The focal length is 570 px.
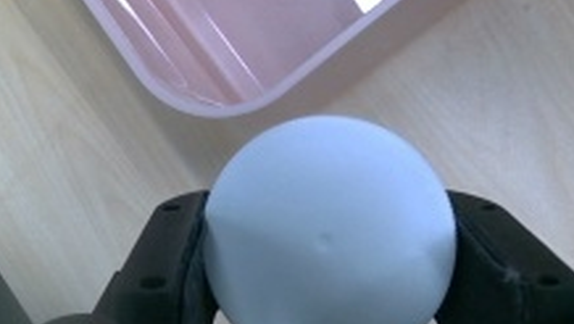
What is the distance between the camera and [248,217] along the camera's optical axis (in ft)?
0.295

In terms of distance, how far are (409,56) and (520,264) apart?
7.89 inches

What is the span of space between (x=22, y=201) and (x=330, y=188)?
0.793ft

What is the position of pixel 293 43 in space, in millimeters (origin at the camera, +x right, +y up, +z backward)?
(3, 55, -270)

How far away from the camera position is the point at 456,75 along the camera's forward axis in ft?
0.865

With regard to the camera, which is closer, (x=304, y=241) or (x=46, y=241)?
(x=304, y=241)

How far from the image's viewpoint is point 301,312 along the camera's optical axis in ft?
0.286

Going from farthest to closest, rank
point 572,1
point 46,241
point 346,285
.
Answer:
point 46,241, point 572,1, point 346,285

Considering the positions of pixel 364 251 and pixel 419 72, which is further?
pixel 419 72

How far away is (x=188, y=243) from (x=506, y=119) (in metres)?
0.212

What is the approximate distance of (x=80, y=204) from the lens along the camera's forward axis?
28.3cm

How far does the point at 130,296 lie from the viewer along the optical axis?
71mm

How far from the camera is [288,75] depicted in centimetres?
27.1

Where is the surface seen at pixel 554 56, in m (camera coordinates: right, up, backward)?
(0.118, 0.046, -0.259)

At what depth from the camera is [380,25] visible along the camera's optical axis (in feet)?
0.872

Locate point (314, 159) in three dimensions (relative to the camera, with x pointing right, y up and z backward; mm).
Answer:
(4, 0, -91)

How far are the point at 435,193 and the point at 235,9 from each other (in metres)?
0.202

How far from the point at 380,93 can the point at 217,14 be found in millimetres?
85

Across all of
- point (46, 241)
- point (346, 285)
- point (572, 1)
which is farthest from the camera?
point (46, 241)

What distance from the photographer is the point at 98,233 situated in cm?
28.1

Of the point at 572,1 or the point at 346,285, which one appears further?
the point at 572,1

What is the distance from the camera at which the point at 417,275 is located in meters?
0.087

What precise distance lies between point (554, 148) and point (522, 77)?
35mm
